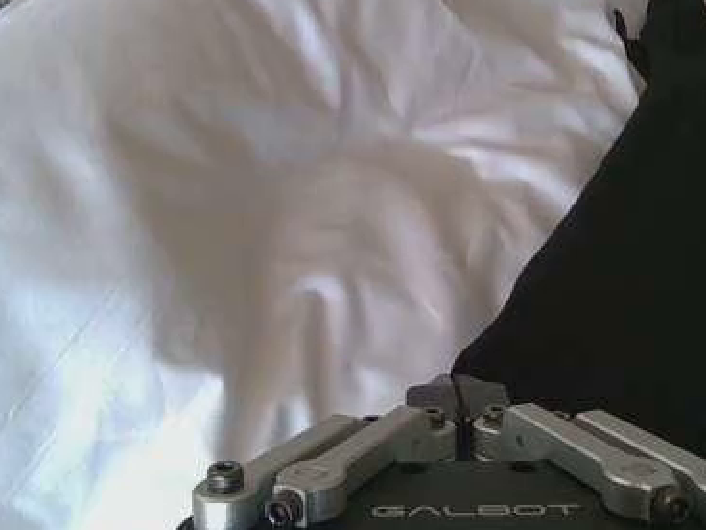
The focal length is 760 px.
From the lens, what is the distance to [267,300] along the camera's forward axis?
322mm

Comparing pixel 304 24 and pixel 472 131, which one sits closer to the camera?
pixel 304 24

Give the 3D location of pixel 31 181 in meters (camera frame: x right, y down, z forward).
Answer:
(-0.108, -0.028, 0.261)

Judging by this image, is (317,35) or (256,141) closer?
(256,141)

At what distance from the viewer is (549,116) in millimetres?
469

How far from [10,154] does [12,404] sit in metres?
0.083

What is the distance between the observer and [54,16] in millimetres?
312

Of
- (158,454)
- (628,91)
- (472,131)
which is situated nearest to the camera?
(158,454)

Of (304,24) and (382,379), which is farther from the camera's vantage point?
(304,24)

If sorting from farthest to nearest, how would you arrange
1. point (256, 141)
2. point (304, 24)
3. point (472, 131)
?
point (472, 131) → point (304, 24) → point (256, 141)

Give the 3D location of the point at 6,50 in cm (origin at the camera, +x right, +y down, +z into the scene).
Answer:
(-13.0, -8.1, 29.0)

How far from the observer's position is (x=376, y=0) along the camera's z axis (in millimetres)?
434

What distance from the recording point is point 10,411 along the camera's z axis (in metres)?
0.244

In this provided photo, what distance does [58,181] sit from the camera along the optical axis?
0.265 meters

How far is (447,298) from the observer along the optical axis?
1.157ft

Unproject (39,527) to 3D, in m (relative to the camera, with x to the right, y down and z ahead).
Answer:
(-0.098, 0.082, 0.250)

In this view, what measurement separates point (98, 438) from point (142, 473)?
0.73 inches

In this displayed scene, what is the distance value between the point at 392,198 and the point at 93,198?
16.5cm

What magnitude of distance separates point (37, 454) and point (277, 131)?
18.2 cm

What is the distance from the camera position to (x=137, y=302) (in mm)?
265

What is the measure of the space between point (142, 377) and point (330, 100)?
197 millimetres

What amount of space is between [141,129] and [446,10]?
0.242 m

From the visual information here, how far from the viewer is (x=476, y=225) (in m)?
0.396
